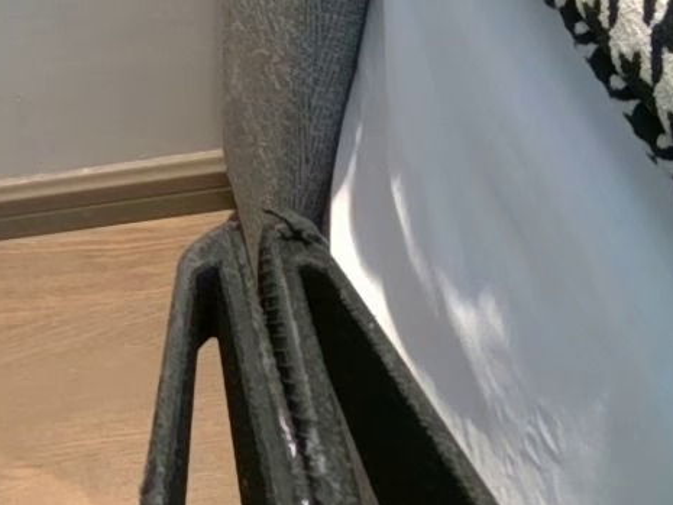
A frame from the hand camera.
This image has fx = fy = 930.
Which one is closer up, the spot at pixel column 586, row 274 or the spot at pixel column 190, row 207? Use a full sentence.
=> For the spot at pixel column 586, row 274 versus the spot at pixel column 190, row 207, closer to the camera is the spot at pixel column 586, row 274.
Which one is closer up, the spot at pixel column 70, row 229 or the spot at pixel column 316, row 110? Use a full sentence.
=> For the spot at pixel column 70, row 229 versus the spot at pixel column 316, row 110, closer to the camera is the spot at pixel column 316, row 110.
I'd like the distance from the camera to the spot at pixel column 119, row 361. Use a full sentence.
=> Along the camera's viewing axis, the spot at pixel column 119, row 361 is 942 mm out.
Estimate depth: the spot at pixel column 23, row 165. Use a full sentence.
=> In camera coordinates, the spot at pixel column 23, row 165 has a depth of 932 mm.
What's the camera depth reading for the spot at pixel column 209, row 172? Use a full sentence.
=> In this image, the depth of the spot at pixel column 209, row 172 is roughly 1023 mm.
